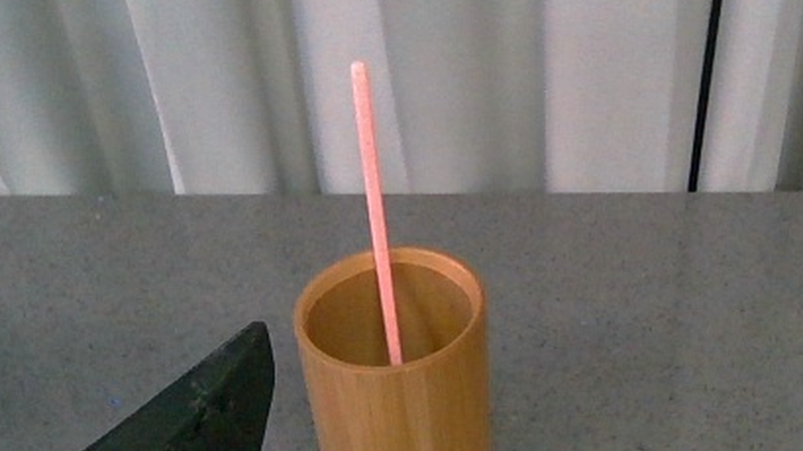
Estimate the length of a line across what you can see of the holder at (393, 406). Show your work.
Actual size ≈ 7.5 cm
Opposite edges: (314, 409), (488, 402)
Size in the image = √((488 - 314)² + (409 - 402)²) = 174 px
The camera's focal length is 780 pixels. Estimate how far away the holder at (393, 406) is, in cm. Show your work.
Distance from the camera = focal length × actual size / size in the image = 780 × 7.5 / 174 = 33.6 cm
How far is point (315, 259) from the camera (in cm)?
57.6
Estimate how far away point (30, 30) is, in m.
0.605
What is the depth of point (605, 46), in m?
0.590
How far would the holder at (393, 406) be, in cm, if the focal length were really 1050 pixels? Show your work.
Distance from the camera = focal length × actual size / size in the image = 1050 × 7.5 / 174 = 45.3 cm
